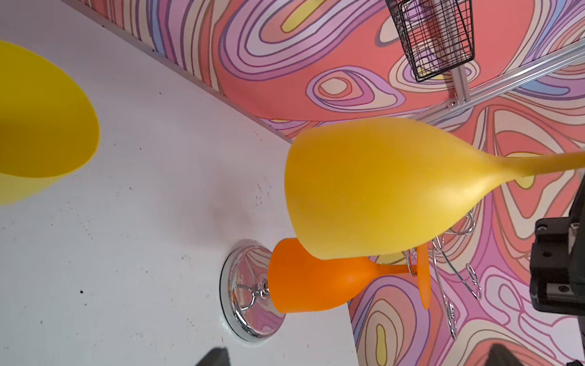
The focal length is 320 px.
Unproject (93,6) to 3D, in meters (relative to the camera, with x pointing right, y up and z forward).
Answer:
(-0.278, 0.238, 0.526)

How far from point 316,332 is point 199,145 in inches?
16.50

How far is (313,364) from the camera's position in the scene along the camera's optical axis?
2.065ft

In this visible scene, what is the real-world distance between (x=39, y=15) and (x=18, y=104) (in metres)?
0.25

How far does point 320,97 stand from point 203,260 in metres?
0.45

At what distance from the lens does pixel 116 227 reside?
424mm

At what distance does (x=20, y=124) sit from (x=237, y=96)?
0.49m

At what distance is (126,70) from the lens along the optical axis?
516 mm

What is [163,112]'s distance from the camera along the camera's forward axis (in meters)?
0.54

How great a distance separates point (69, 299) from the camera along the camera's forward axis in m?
0.36

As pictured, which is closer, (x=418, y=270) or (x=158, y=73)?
(x=418, y=270)

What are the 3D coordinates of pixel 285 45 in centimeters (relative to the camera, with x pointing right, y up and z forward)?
(-0.8, 24.7, 62.9)

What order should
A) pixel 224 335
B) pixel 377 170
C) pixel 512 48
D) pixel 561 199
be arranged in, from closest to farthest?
pixel 377 170 < pixel 224 335 < pixel 561 199 < pixel 512 48

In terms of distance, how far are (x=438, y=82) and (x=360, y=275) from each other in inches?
24.44

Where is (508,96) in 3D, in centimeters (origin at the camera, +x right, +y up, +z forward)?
(57.2, 21.5, 75.7)

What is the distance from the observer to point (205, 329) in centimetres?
46.9

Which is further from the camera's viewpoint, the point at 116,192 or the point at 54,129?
the point at 116,192

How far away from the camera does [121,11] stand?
1.763 ft

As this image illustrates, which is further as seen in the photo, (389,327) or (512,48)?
(389,327)

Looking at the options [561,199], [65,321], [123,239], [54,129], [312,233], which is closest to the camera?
[312,233]

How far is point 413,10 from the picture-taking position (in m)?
0.56

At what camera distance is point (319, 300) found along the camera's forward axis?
34.4cm

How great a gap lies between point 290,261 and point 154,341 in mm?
189
